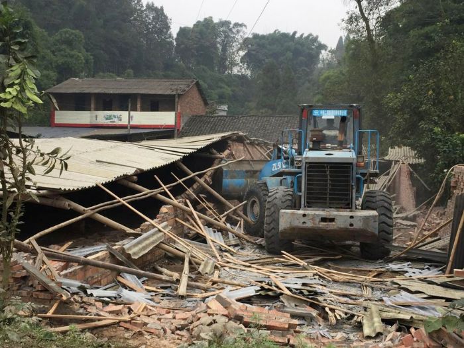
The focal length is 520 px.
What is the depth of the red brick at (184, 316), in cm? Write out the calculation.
Edges: (174, 317), (192, 314)
True size ≈ 21.3 cm
Size in pixels = √((192 − 174)² + (317 − 314)²) = 18 px
Distance from the camera = focal length × true size ÷ size in pixels = 520 × 21.3 ÷ 18 = 615.3 cm
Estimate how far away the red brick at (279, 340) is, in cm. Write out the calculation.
Edges: (268, 339), (288, 341)
True size ≈ 21.9 cm
Size in pixels = √((288 − 268)² + (341 − 339)²) = 20 px
Distance from the camera = focal length × true size ÷ size in pixels = 520 × 21.9 ÷ 20 = 569.4 cm
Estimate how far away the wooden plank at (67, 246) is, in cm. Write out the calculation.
Edges: (60, 251), (72, 241)
True size ≈ 24.4 cm
Size in pixels = √((72 − 60)² + (251 − 241)²) = 16 px
Distance from the camera = focal length × true size ÷ size in pixels = 520 × 24.4 ÷ 16 = 793.0 cm
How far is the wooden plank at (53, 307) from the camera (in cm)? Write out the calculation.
Edges: (60, 300), (48, 314)
True size ≈ 22.2 cm
Size in pixels = √((60 − 48)² + (314 − 300)²) = 18 px
Distance from the camera = focal length × true size ÷ size in pixels = 520 × 22.2 ÷ 18 = 641.3 cm
